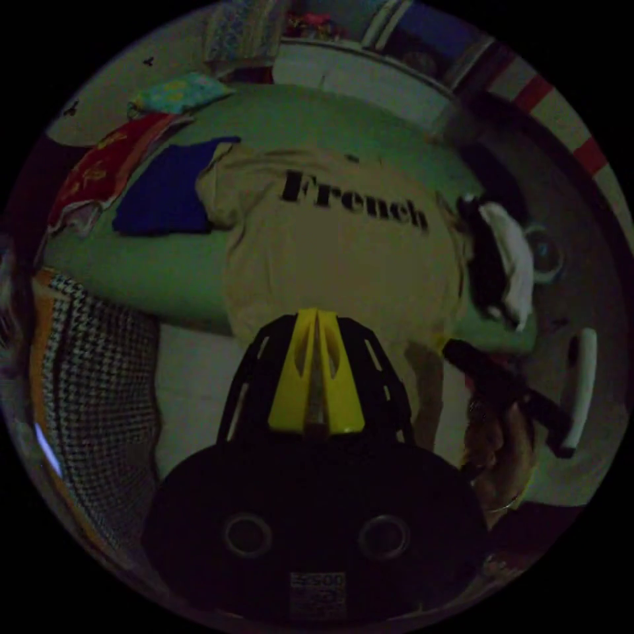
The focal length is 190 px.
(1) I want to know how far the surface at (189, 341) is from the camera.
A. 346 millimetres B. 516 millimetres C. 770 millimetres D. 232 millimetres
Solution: C
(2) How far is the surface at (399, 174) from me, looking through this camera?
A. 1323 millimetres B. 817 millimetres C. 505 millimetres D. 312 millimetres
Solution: C
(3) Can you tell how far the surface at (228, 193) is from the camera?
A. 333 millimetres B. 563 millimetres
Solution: A
